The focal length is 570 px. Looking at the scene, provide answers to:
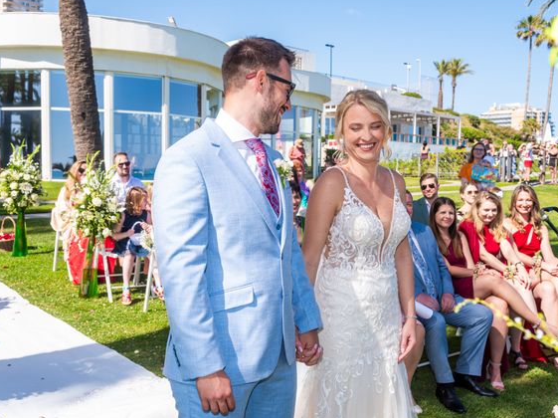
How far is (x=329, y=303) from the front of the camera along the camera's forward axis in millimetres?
3231

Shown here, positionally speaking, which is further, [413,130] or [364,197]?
[413,130]

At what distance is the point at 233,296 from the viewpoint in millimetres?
2121

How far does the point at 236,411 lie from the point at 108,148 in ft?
70.4

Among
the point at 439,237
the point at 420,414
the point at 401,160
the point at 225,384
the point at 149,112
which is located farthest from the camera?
the point at 401,160

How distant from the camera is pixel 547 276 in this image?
5989mm

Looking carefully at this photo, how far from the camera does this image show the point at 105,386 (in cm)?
483

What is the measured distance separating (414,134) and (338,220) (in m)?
51.7

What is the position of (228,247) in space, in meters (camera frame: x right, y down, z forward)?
(-0.19, 0.14, 2.12)

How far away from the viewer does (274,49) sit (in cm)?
228

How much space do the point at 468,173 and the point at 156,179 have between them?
411 inches

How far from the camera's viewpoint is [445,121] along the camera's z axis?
2713 inches

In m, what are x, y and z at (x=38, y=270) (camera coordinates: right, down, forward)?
(-3.80, 0.97, 9.08)

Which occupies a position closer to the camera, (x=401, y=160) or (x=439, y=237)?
(x=439, y=237)

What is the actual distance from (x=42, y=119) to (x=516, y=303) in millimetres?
20509

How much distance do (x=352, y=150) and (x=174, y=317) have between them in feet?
5.37

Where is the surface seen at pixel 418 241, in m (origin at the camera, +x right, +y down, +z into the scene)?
(1.23, 0.29, 5.00)

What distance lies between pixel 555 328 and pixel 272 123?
459cm

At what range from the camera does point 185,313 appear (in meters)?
2.03

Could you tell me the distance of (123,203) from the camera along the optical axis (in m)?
8.03

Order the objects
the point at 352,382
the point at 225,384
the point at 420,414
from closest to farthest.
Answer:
1. the point at 225,384
2. the point at 352,382
3. the point at 420,414

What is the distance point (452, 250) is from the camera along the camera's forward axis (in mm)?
5592

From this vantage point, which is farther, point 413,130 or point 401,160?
point 413,130
